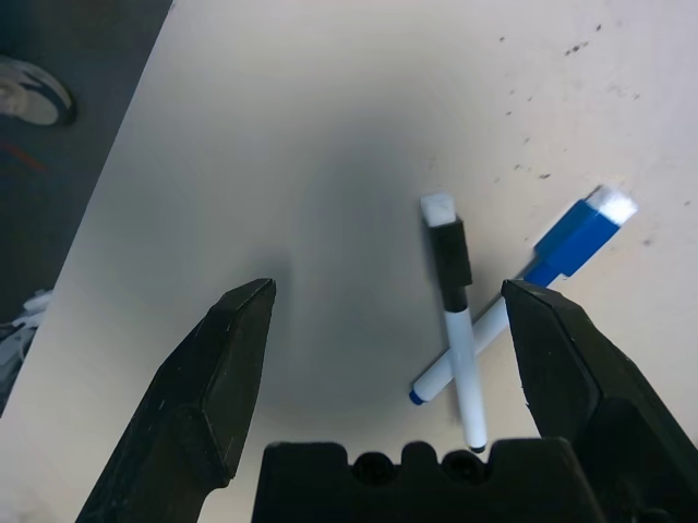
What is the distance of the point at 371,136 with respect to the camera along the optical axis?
0.135 metres

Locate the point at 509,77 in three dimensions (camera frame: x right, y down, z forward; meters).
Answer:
(0.048, -0.054, 0.126)

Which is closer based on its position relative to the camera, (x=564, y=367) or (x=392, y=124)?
(x=564, y=367)

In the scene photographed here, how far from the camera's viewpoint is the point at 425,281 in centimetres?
16.2

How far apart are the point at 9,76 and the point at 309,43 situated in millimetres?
1074

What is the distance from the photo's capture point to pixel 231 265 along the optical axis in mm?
159

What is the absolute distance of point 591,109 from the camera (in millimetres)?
130

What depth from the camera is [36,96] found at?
2.906 ft

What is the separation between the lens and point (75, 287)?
16.5cm

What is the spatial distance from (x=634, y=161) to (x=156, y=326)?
0.186 meters

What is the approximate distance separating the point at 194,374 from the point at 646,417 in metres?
0.081

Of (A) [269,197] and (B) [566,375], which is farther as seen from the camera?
(A) [269,197]

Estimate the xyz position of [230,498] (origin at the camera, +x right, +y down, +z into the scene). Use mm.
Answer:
(-66, 134, 236)

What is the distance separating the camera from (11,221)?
1029 mm

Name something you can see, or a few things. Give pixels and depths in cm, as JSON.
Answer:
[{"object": "blue-white pen", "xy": [575, 239], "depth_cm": 14.6}, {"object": "black-white pen", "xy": [456, 326], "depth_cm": 16.4}]

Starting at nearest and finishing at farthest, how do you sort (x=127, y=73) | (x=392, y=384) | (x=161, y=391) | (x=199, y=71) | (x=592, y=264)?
(x=161, y=391), (x=199, y=71), (x=592, y=264), (x=392, y=384), (x=127, y=73)

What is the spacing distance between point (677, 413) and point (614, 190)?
5.04 inches

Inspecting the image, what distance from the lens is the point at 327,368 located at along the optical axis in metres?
0.185
